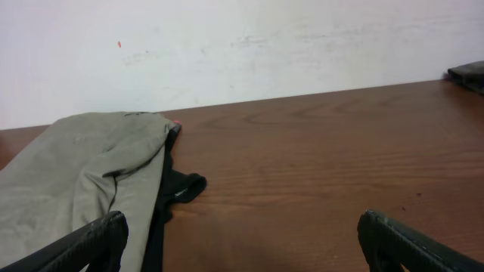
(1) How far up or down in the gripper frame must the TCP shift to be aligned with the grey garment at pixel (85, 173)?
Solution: Down by 0.102 m
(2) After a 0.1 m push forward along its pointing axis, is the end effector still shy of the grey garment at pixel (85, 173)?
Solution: Yep
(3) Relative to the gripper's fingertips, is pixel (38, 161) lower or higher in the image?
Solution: Higher
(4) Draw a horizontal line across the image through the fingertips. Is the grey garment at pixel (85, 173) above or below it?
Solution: Above
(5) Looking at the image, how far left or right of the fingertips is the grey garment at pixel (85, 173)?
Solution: Left by 0.196 m
